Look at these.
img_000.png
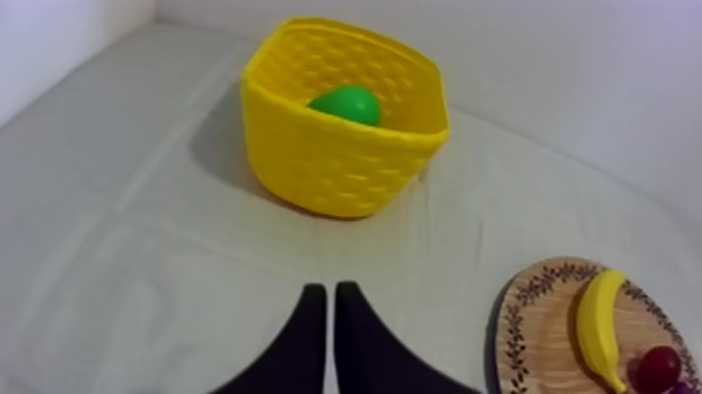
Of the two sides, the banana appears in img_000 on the right.
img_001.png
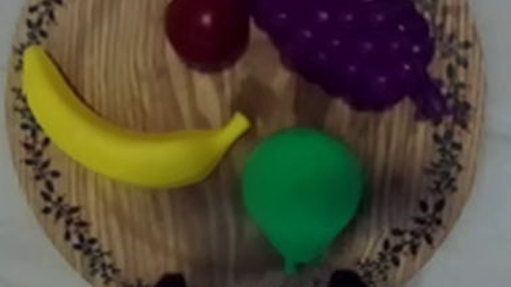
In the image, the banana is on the left.
